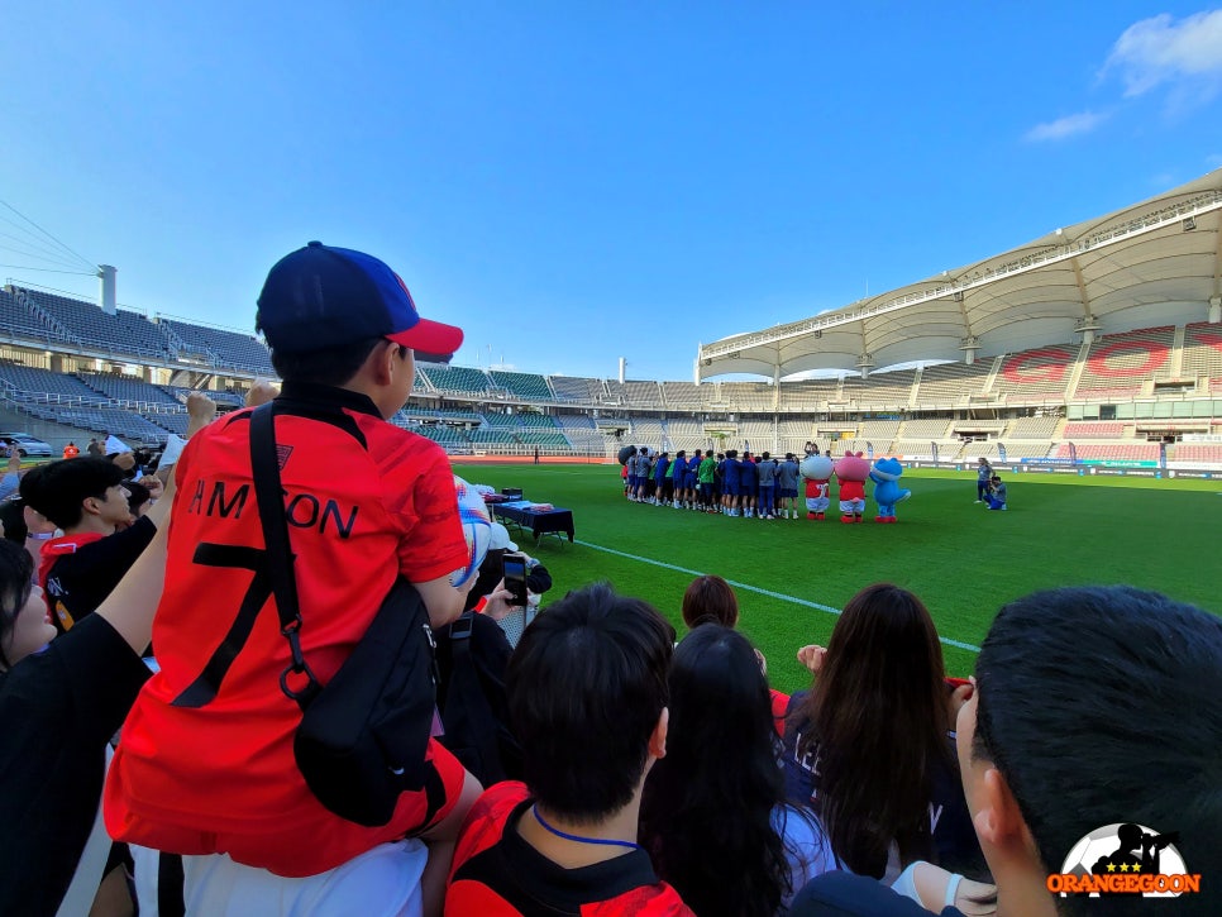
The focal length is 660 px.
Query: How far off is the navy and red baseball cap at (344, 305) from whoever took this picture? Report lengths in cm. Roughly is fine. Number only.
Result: 79
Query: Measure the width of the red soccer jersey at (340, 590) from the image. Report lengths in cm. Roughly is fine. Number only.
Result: 36
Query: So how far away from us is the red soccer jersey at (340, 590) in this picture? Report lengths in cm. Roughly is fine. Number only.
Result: 68
